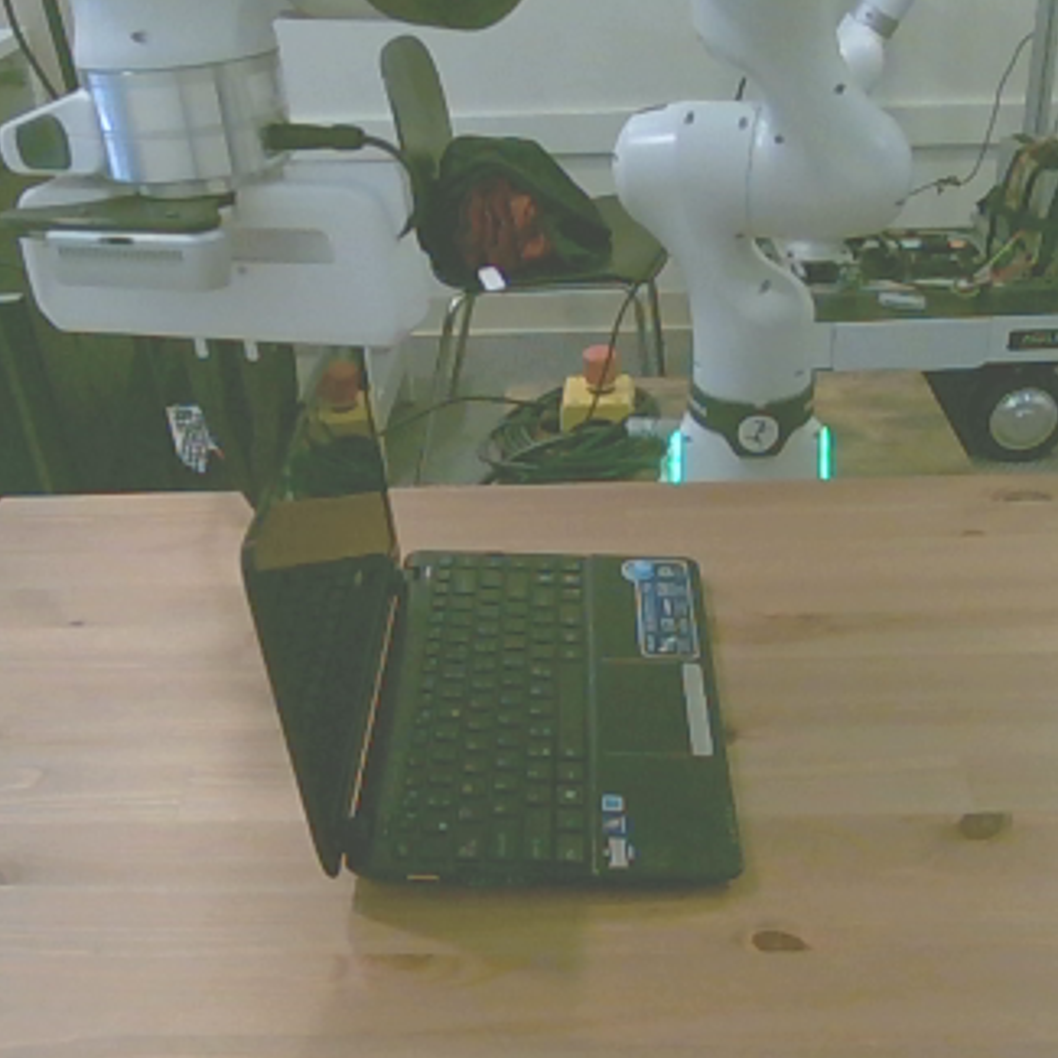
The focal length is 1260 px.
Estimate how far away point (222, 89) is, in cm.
53.0
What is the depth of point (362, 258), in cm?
55.5
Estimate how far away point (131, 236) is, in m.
0.59
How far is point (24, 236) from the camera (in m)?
0.60
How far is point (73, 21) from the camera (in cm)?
52.5
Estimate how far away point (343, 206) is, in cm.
54.6
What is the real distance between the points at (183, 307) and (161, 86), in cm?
10.9
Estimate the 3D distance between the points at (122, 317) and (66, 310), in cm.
3.2
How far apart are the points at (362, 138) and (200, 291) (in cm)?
11.1
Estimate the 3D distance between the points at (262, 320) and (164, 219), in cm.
6.3
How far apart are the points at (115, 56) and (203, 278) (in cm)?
10.3
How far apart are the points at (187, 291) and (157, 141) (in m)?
0.08
